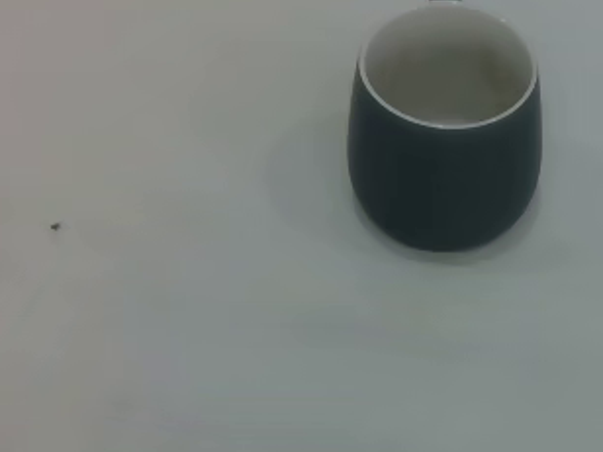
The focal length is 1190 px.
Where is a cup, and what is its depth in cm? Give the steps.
Pixel: (447, 81)
Opposite edges: (351, 114), (539, 126)
Size in pixels = √((539 - 351)² + (126 - 114)²) = 188 px
Actual size ≈ 8.7 cm
Distance from the camera = focal length · actual size / size in pixels = 1190 · 8.7 / 188 = 55.1 cm
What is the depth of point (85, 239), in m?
0.575
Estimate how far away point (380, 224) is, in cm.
58.2
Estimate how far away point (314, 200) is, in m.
0.592
